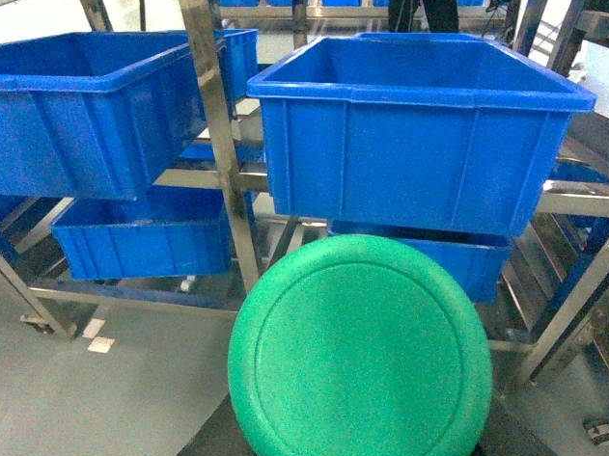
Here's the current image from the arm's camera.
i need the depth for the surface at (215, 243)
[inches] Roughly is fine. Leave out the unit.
39
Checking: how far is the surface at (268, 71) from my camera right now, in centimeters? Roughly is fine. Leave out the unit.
48
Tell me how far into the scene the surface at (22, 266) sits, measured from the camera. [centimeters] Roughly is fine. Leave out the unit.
104
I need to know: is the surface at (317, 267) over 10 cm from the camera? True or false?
False
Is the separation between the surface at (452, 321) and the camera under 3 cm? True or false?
False
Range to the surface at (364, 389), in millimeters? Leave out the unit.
65
